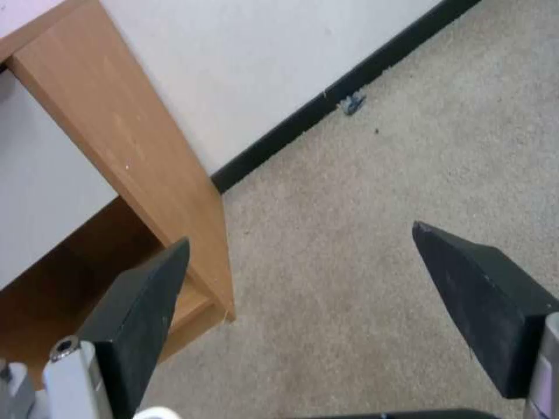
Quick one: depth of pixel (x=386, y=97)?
Estimated at 70.8 centimeters.
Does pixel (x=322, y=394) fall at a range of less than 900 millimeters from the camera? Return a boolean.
True
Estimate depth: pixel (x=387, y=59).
Pixel (x=387, y=59) sits about 75.8 centimeters away.
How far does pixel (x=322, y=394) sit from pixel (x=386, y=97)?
Roughly 54.5 centimeters.
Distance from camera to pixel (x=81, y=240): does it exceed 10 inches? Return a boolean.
True
